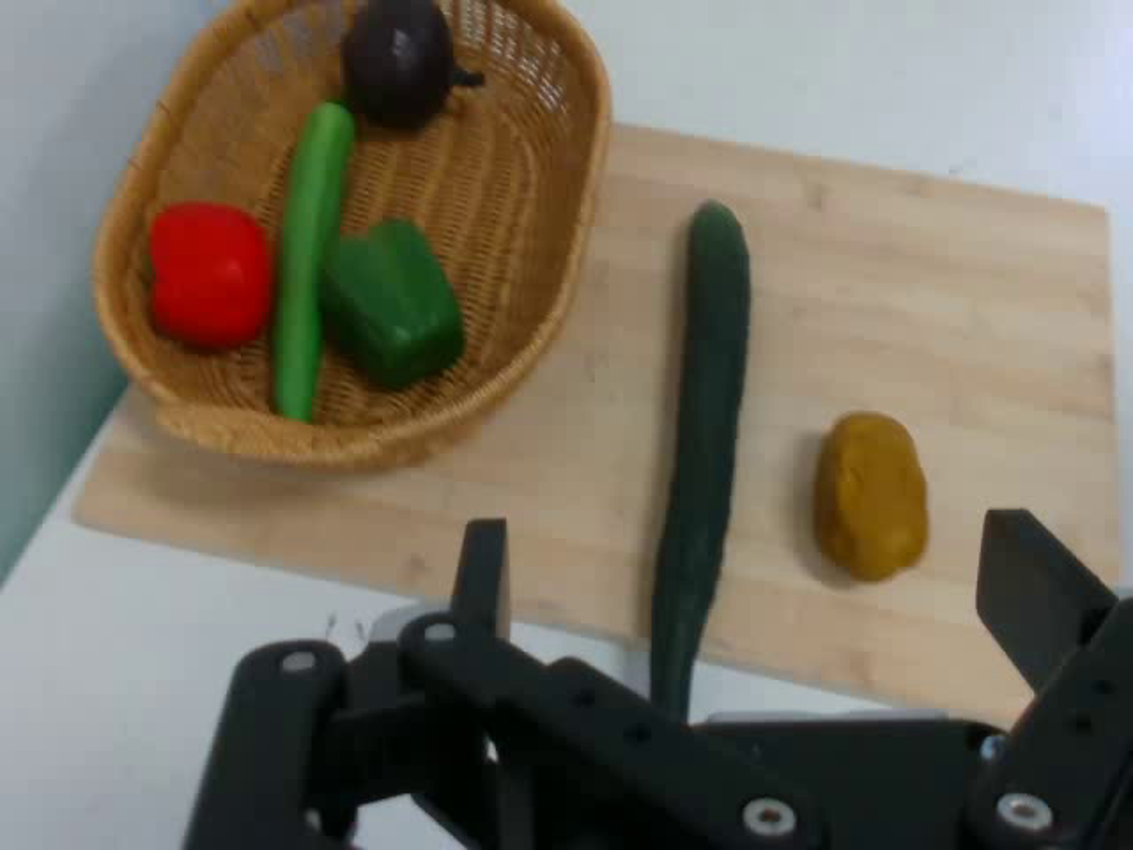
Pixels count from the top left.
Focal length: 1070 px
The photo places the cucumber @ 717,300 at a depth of 61.7 cm.
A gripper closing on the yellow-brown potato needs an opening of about 5.6 cm.
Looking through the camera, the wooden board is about 66.6 cm away.
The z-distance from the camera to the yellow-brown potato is 54.7 cm.
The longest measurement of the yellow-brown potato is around 9.0 cm.
